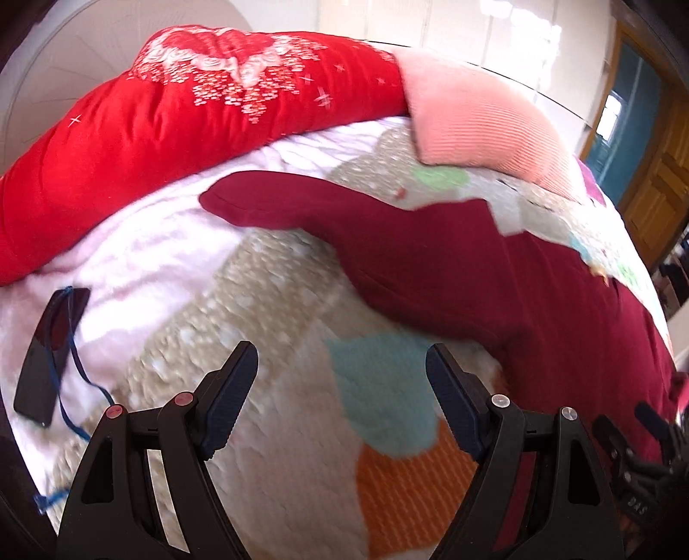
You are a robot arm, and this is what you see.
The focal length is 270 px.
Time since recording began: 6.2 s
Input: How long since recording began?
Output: 6.2 seconds
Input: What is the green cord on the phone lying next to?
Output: The cord on the phone is blue, not green, and it lies on the bedding at the left.
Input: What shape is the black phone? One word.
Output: Rectangular
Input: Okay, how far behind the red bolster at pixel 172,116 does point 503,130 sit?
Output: roughly 10.1 centimeters
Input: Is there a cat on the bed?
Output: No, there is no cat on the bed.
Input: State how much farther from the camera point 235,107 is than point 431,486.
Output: roughly 14.1 centimeters
